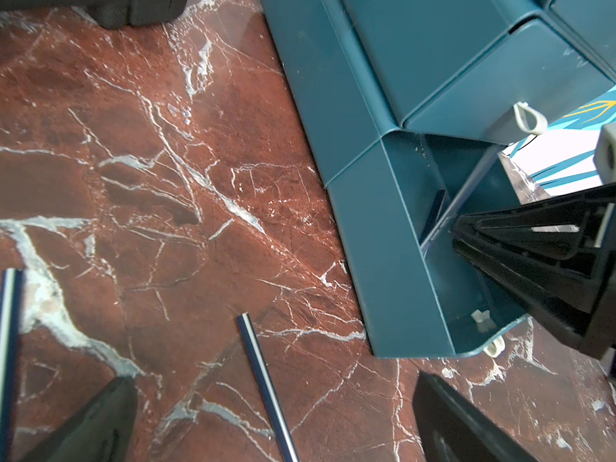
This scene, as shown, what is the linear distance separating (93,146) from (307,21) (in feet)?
0.601

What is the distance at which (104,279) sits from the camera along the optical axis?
13.3 cm

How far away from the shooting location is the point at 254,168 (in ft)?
0.698

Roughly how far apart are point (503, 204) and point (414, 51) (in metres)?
0.200

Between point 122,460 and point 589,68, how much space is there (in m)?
0.304

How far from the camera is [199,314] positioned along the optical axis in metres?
0.155

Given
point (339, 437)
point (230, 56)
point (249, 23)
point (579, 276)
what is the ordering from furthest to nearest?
point (249, 23), point (230, 56), point (339, 437), point (579, 276)

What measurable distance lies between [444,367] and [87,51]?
33.4 cm

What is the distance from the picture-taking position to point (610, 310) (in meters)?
0.149

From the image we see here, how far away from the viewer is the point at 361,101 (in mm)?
199

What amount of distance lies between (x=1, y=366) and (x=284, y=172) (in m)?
0.184

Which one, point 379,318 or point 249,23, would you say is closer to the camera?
point 379,318

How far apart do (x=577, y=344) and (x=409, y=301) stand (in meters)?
0.085

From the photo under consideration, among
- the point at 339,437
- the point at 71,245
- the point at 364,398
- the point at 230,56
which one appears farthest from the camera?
the point at 230,56

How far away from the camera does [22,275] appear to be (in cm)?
11.5

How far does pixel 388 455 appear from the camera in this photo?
0.634ft

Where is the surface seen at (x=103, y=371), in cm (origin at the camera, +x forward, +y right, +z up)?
(12.2, -9.0, -5.8)

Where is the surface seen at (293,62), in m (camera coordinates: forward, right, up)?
(0.253, -0.014, 0.137)

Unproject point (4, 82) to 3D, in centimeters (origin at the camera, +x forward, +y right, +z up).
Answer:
(13.5, -16.0, 7.3)

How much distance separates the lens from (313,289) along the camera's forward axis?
0.672 feet

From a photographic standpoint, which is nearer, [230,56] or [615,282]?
[615,282]

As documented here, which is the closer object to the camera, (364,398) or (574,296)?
(574,296)

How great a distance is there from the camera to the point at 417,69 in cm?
17.1
